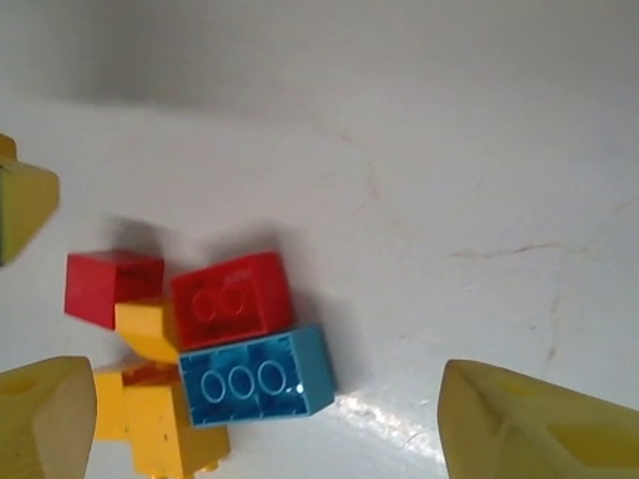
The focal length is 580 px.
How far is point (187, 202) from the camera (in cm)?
28.6
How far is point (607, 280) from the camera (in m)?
0.179
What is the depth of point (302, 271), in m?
0.245
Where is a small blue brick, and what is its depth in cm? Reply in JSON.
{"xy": [270, 378], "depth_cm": 22.9}
